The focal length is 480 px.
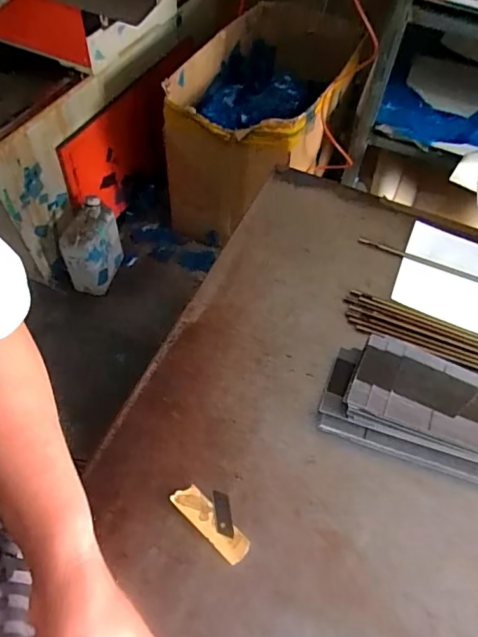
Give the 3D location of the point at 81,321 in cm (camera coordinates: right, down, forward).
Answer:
(-49.2, 1.1, 148.1)

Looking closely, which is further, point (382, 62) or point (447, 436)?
point (382, 62)

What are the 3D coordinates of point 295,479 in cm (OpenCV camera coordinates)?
(6.2, 17.6, 52.0)

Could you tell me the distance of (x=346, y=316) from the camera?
647mm

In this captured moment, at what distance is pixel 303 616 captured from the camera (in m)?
0.448

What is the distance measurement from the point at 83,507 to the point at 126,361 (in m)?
1.142

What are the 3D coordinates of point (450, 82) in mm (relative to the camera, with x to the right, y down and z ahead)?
(630, -701, 1411)

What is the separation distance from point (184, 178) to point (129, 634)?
1.344 metres

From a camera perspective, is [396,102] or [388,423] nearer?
[388,423]

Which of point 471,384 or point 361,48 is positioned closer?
point 471,384

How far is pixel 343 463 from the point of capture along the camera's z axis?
1.739 ft

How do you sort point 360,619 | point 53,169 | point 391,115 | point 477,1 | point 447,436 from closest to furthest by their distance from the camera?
point 360,619 < point 447,436 < point 477,1 < point 53,169 < point 391,115

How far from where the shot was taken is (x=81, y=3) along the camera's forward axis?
1.044 metres

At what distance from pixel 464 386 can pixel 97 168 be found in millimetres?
1261

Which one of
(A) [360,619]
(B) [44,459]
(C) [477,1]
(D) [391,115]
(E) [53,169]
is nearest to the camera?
(B) [44,459]

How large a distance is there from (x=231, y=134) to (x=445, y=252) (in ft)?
2.479

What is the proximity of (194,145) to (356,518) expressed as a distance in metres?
1.131

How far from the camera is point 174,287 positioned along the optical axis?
63.83 inches

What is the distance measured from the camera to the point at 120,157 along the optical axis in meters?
1.505

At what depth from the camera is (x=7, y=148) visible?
45.01 inches

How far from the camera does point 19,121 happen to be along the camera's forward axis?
3.687ft

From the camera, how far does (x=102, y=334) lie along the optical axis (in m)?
1.467

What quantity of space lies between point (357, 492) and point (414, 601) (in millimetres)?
109
